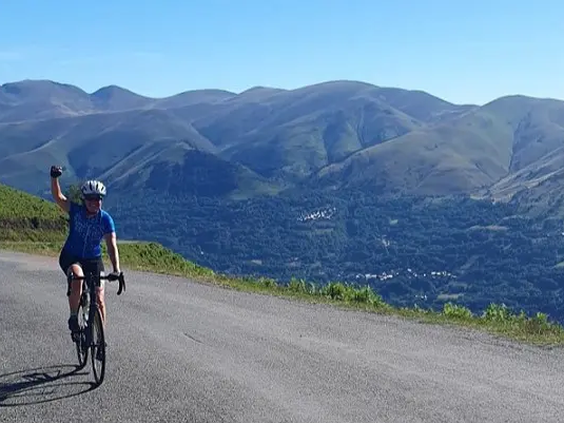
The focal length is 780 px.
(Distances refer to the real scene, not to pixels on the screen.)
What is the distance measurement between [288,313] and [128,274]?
33.7 feet

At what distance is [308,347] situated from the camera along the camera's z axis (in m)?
12.7

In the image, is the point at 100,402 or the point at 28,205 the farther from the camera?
the point at 28,205

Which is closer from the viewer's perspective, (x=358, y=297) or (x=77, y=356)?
(x=77, y=356)

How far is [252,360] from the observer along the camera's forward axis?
11.6 metres

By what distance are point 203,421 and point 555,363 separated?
5.96m

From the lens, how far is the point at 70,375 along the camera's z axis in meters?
10.6

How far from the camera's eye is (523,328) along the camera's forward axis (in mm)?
15334

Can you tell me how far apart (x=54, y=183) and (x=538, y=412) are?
22.2 ft

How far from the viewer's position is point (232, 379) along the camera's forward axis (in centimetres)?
1033

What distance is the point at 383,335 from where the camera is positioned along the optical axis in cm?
1419

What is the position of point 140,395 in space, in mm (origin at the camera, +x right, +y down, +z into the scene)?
(-1735, 2253, 9556)

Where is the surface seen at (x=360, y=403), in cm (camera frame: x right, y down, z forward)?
(92, 227, 918)

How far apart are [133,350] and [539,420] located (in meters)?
6.36

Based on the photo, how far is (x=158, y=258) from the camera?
144 feet

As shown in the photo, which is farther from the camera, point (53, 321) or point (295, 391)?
point (53, 321)

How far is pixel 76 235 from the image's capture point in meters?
10.3

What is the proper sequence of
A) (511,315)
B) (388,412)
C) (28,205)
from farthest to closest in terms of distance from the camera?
(28,205) → (511,315) → (388,412)

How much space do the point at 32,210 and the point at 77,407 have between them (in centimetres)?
5122

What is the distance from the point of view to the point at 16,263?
29054 millimetres

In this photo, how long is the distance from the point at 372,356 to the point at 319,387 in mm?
2372

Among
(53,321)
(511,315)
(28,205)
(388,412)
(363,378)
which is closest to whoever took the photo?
(388,412)

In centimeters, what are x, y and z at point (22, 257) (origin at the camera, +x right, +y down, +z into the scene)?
(-1072, 192, 3218)
